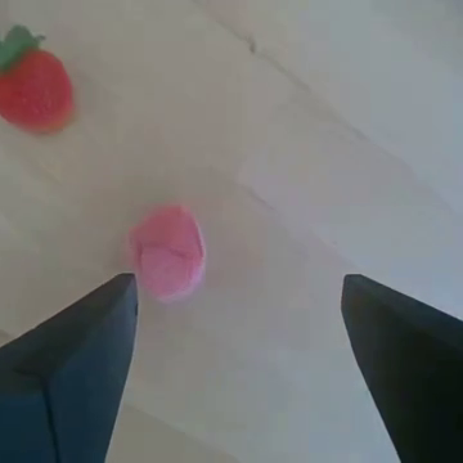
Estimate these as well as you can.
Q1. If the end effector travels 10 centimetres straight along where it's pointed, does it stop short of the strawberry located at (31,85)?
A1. no

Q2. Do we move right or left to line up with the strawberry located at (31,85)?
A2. The answer is left.

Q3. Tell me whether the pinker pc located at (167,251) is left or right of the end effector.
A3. Should be left.

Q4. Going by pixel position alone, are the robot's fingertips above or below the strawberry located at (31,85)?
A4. The robot's fingertips appear below the strawberry located at (31,85) in the image.

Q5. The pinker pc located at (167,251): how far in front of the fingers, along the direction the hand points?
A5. 0.046 metres along the approach axis.

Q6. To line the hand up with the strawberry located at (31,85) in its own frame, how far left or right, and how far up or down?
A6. It's 0.070 metres to the left and 0.053 metres up.

